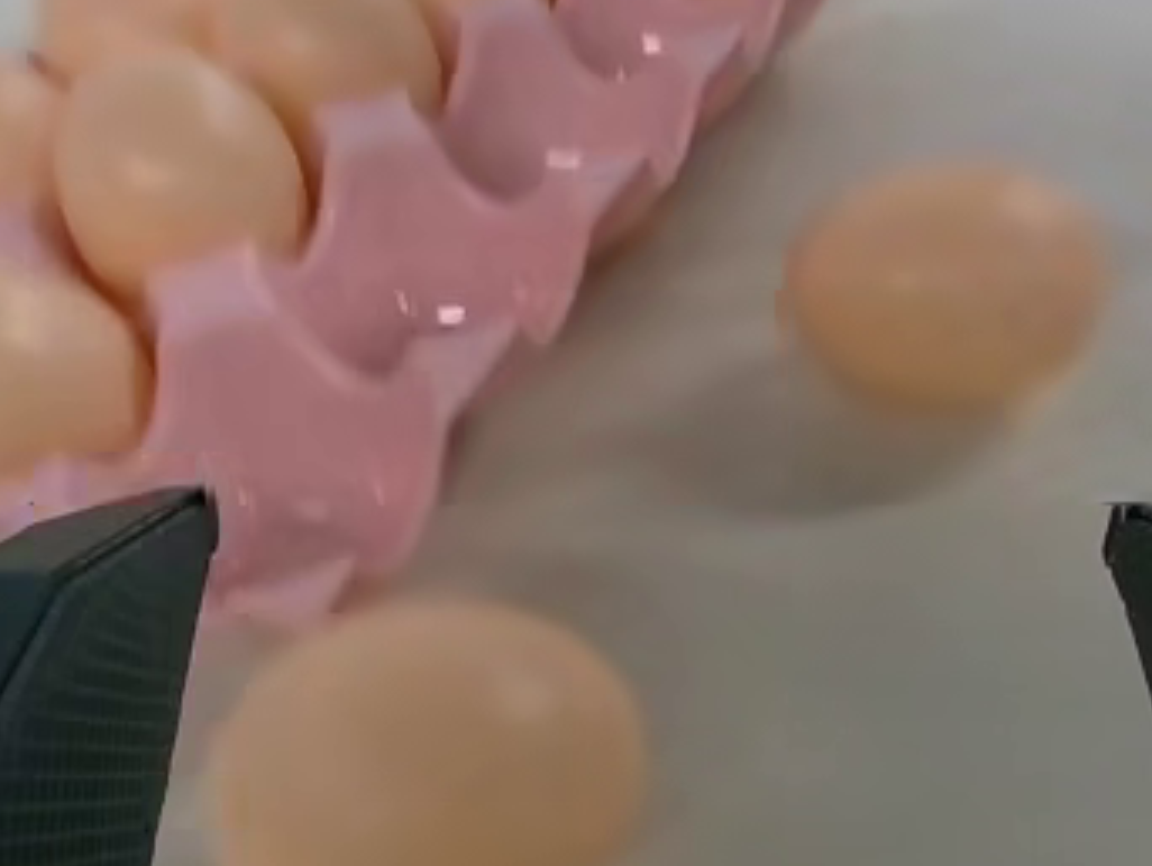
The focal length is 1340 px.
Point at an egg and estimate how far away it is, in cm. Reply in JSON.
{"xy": [951, 284], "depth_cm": 18.9}
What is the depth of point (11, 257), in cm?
18.5
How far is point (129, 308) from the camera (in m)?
0.184
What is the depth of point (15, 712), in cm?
6.7
